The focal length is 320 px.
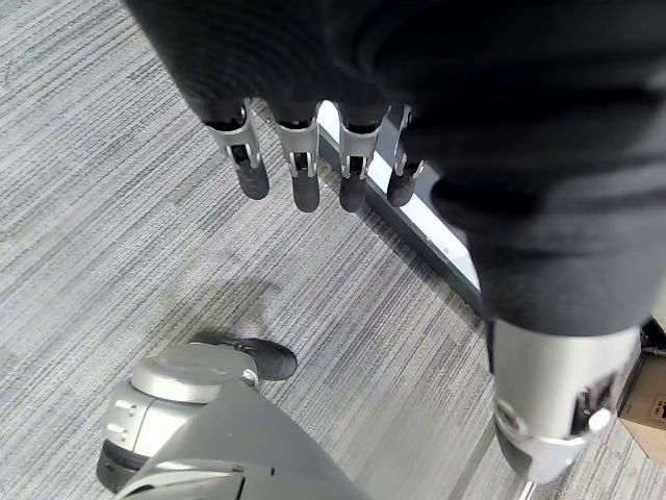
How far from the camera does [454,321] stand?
65.2 centimetres

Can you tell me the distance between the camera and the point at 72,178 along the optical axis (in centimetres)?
48.5

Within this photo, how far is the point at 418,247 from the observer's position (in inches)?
23.30

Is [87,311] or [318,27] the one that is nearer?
[318,27]

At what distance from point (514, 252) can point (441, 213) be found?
0.056 feet

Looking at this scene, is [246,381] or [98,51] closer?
[246,381]

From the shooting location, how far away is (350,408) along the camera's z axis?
1.907 ft

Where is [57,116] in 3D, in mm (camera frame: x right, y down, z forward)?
(-419, -226, 481)

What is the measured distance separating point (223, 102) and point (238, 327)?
495mm

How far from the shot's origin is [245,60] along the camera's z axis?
0.067m

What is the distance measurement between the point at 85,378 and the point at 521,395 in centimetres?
59.3

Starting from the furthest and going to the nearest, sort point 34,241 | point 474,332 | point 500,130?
1. point 474,332
2. point 34,241
3. point 500,130

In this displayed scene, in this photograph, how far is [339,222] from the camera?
599mm

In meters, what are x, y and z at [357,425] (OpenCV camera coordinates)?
(0.030, 0.280, 0.583)

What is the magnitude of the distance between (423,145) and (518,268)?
0.103ft

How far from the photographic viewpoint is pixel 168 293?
515 millimetres

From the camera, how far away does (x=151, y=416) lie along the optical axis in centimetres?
24.1

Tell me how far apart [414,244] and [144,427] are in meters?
0.483

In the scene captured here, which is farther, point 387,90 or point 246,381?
point 246,381

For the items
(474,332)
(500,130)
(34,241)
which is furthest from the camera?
(474,332)

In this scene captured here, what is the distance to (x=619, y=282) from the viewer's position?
0.200 ft

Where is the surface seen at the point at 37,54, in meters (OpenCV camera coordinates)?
(-0.447, -0.316, 0.472)

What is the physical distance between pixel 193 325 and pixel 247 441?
1.249 feet
